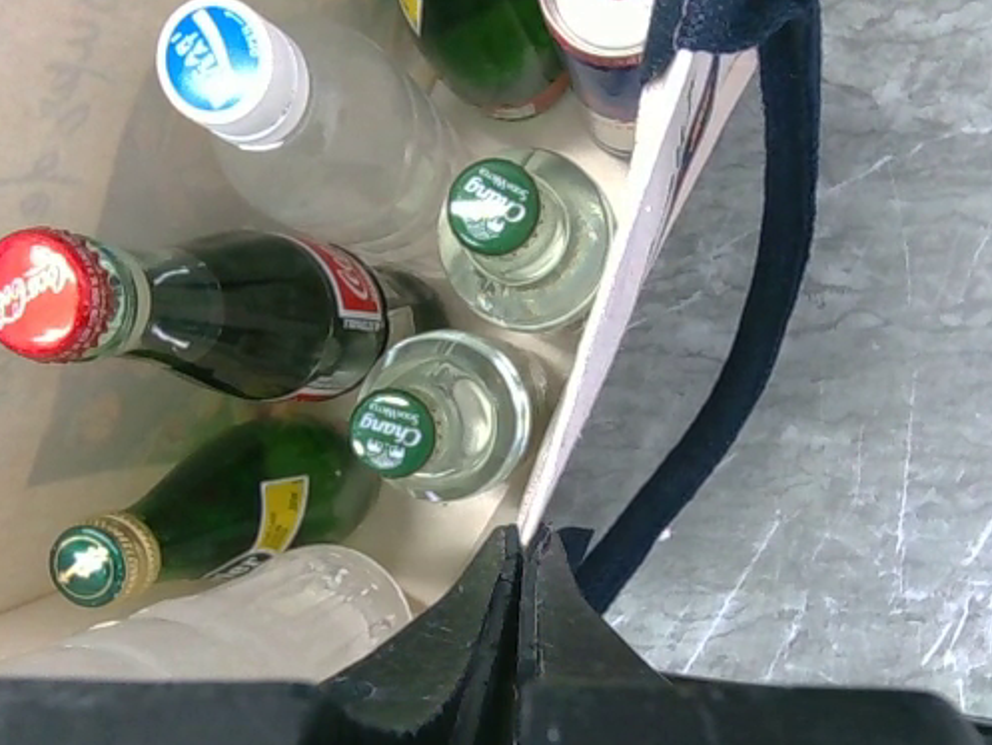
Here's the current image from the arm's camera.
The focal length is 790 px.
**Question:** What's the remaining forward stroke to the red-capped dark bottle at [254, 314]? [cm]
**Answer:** 8.9 cm from the fingertips.

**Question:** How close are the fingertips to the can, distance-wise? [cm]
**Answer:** The can is 18.7 cm away.

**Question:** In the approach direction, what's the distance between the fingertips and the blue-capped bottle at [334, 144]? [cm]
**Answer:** 12.5 cm forward.

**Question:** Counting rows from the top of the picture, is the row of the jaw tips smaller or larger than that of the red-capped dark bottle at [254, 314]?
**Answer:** The row number is larger for the jaw tips.

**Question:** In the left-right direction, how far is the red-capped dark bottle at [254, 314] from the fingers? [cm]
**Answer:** Should be 8.0 cm to the left.

